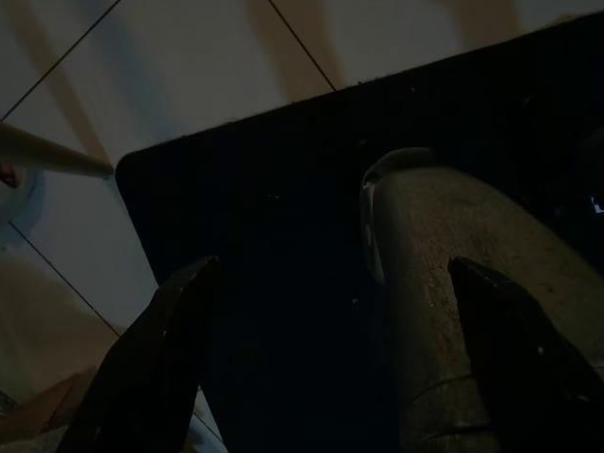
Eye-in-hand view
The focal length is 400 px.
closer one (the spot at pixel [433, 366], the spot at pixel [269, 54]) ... The spot at pixel [433, 366].
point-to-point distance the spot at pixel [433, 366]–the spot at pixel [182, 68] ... 54.3 cm.
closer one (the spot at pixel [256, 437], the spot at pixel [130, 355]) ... The spot at pixel [130, 355].
